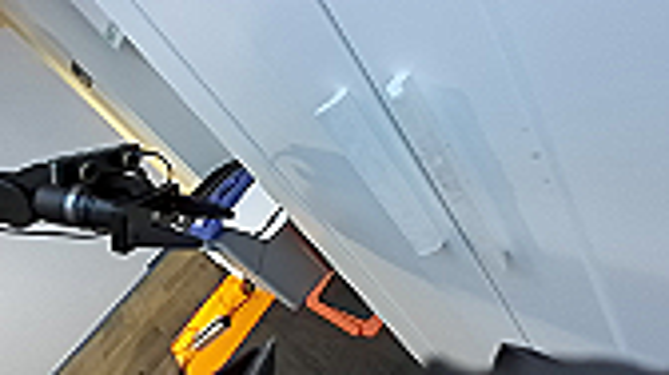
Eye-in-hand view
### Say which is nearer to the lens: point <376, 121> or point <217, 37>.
point <376, 121>

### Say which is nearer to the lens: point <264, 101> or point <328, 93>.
point <328, 93>

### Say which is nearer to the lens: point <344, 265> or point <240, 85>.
point <240, 85>

